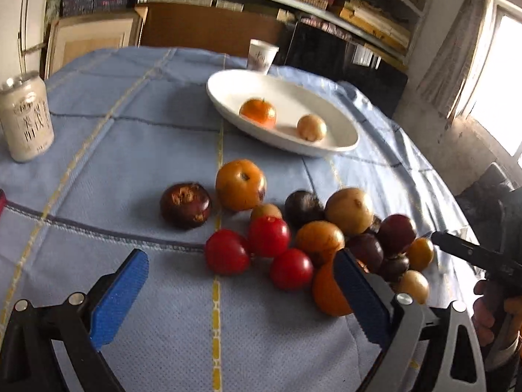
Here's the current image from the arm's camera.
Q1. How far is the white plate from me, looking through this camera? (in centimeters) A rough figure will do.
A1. 36

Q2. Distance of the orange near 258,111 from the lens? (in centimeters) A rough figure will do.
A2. 26

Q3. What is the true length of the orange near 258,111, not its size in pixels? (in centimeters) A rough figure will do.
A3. 4

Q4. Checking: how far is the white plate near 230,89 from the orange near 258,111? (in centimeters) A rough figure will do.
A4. 13

